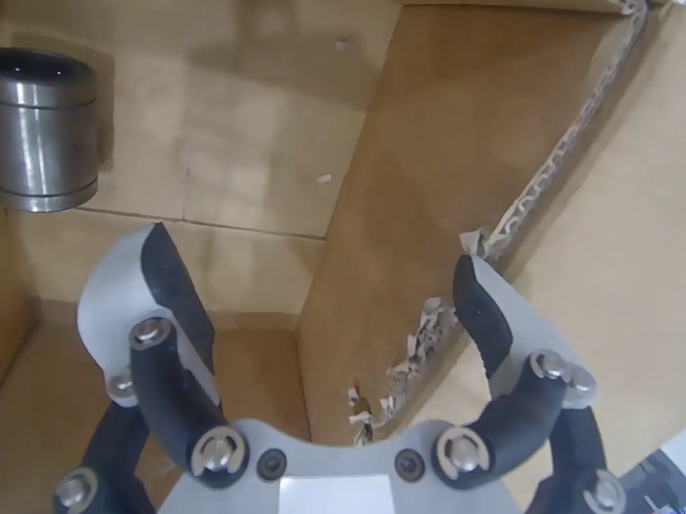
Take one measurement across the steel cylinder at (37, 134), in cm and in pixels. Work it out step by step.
Physical span ~ 8.2 cm
Endpoints: (34, 50), (40, 211)
Apparent span = sqrt((40 - 34)**2 + (211 - 50)**2) = 161 px
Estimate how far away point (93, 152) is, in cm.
17.8
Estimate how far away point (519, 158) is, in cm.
11.5
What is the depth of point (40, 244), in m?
0.222
